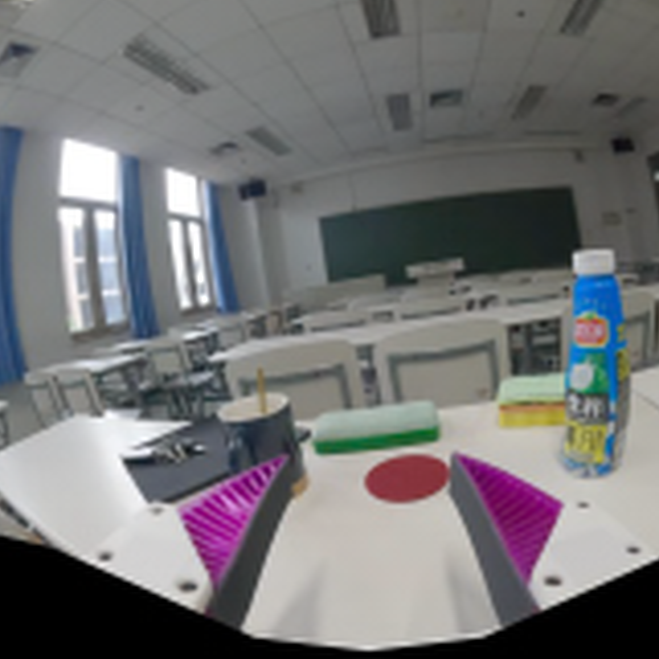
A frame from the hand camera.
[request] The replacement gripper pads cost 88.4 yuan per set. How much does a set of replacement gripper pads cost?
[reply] A set of replacement gripper pads costs 88.4 yuan.
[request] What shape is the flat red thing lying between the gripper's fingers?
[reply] It is round, like a disc.
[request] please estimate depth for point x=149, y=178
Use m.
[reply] 3.97 metres
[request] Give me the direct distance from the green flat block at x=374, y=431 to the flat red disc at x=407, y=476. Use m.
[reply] 0.09 metres
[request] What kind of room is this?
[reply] A classroom
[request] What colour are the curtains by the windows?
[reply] Blue
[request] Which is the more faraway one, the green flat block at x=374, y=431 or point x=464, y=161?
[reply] point x=464, y=161
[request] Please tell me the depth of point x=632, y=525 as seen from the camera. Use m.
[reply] 0.17 metres
